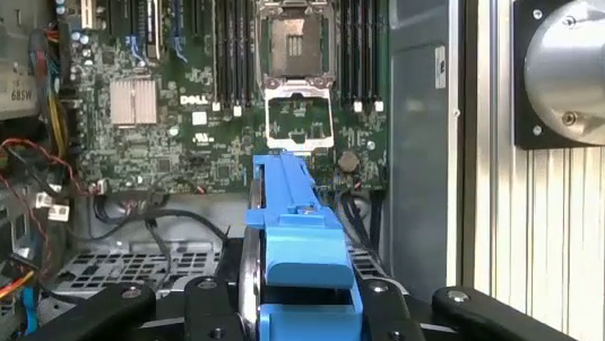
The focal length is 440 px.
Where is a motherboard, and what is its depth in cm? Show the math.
Position in the image: (222, 18)
Edge pixels: (64, 36), (386, 30)
Span in pixels = sqrt((386 - 64)**2 + (36 - 30)**2) = 322 px
True span ~ 31.5 cm
Distance = focal length * true span / span in pixels = 440 * 31.5 / 322 = 43.0 cm
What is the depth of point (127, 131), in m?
0.44
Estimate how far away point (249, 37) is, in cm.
43.4
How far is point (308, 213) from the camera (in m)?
0.11
